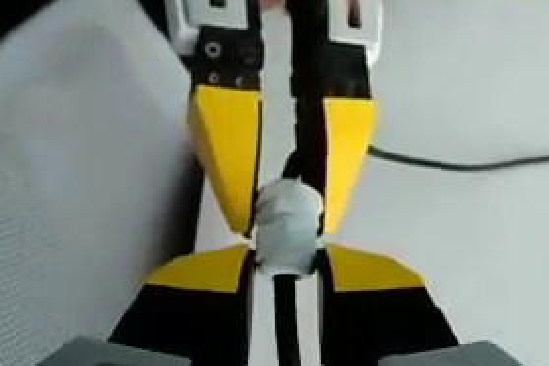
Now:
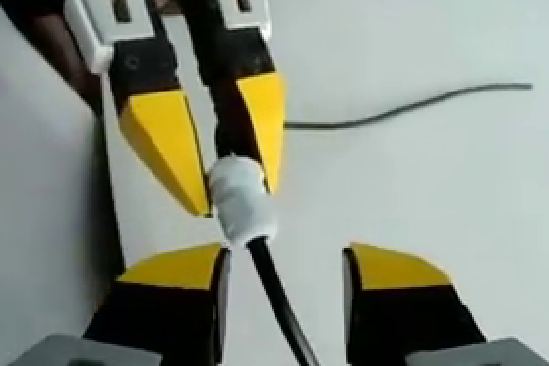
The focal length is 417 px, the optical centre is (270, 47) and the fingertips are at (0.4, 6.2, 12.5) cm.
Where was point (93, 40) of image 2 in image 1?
[180, 19]
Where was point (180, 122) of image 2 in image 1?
[246, 127]
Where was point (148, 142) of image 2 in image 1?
[205, 138]
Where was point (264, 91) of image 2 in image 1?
[352, 116]
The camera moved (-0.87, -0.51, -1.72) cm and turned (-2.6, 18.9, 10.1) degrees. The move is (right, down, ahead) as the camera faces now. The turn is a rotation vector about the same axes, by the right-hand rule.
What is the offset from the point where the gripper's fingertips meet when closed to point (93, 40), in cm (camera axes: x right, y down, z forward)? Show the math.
Match in image 1: (180, 19)
Lens distortion: too large to triangulate
Depth ≈ 13.6 cm
Right of the camera ≈ -6.2 cm
Down from the camera ≈ -0.3 cm
Offset = (right, down, depth) − fingertips = (-6.2, -0.3, 13.6) − (0.4, 6.2, 12.5) = (-6.6, -6.5, 1.1) cm
Between the fingers? no
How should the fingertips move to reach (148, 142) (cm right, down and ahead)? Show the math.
Match in image 1: (205, 138)
Lens distortion: too large to triangulate
Depth ≈ 13.3 cm
Right of the camera ≈ -4.1 cm
Down from the camera ≈ 3.2 cm
Offset = (right, down, depth) − fingertips = (-4.1, 3.2, 13.3) − (0.4, 6.2, 12.5) = (-4.5, -3.0, 0.8) cm
Between the fingers? no
